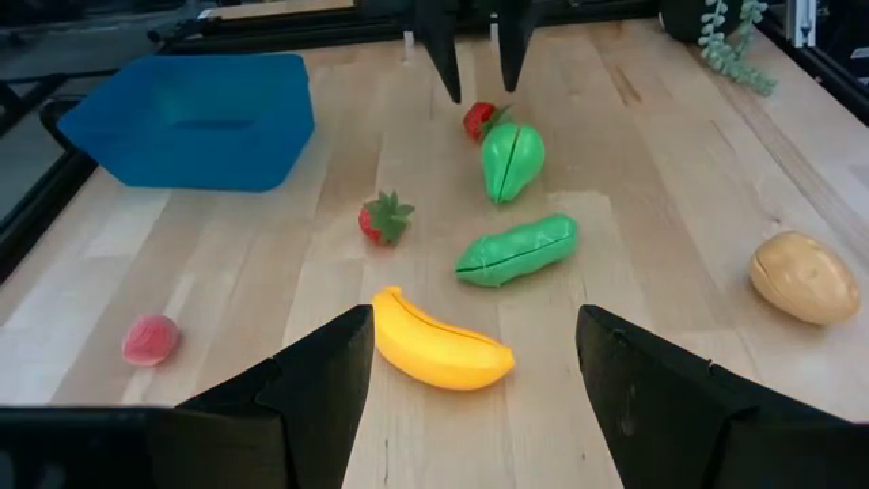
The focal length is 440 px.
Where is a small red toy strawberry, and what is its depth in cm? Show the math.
Position in the image: (384, 212)
Edge pixels: (369, 238), (398, 200)
Span in the image = √((398 − 369)² + (238 − 200)²) = 48 px
Real span ≈ 3.5 cm
Distance from the camera = focal length × real span / span in the image = 440 × 3.5 / 48 = 32.1 cm
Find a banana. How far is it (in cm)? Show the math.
Position in the image: (454, 359)
Edge pixels: (417, 379), (447, 324)
Span in the image = √((447 − 417)² + (379 − 324)²) = 63 px
Real span ≈ 3.4 cm
Distance from the camera = focal length × real span / span in the image = 440 × 3.4 / 63 = 23.7 cm
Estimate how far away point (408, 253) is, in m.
0.324
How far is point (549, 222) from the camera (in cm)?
29.3
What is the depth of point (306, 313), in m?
0.297
